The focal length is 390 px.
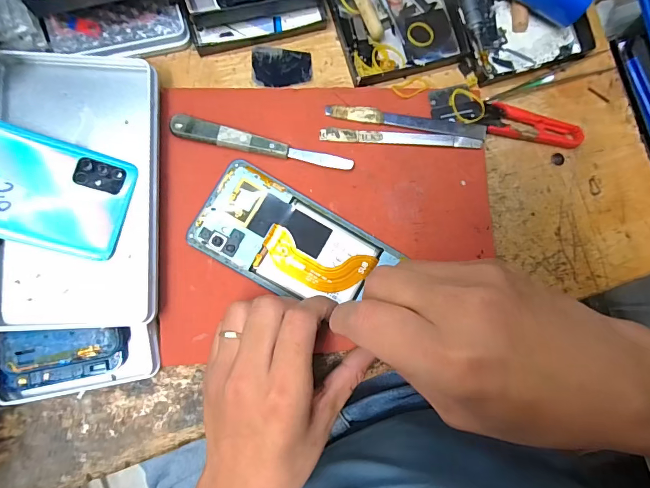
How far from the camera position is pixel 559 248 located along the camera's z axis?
314 millimetres

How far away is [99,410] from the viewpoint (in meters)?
0.277

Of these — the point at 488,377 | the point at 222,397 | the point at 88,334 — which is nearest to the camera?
the point at 488,377

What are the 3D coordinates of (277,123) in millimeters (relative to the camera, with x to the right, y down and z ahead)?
(-36, -91, 302)

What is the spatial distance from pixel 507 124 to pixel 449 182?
67 millimetres

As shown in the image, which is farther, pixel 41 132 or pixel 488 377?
pixel 41 132

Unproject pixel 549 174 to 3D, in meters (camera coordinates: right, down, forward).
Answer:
(0.189, -0.058, 0.320)

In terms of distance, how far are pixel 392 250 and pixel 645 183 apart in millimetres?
233

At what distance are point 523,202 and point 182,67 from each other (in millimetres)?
289

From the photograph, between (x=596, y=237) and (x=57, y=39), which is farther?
(x=596, y=237)

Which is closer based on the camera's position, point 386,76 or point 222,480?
point 222,480

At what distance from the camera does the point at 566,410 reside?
5.96 inches

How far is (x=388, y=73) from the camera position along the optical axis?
31.8 centimetres

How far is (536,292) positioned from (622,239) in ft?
0.683

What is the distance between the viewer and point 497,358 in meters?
0.150

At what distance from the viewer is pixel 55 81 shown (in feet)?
0.911

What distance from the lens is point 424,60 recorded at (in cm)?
32.2

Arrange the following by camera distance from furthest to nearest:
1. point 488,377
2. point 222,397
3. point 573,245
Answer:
point 573,245
point 222,397
point 488,377

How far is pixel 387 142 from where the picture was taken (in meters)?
0.308

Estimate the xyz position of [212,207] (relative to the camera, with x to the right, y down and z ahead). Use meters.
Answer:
(-0.080, -0.026, 0.288)

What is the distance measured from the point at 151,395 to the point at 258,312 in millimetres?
111

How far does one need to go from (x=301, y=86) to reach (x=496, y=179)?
6.87 inches

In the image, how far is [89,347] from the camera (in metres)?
0.266
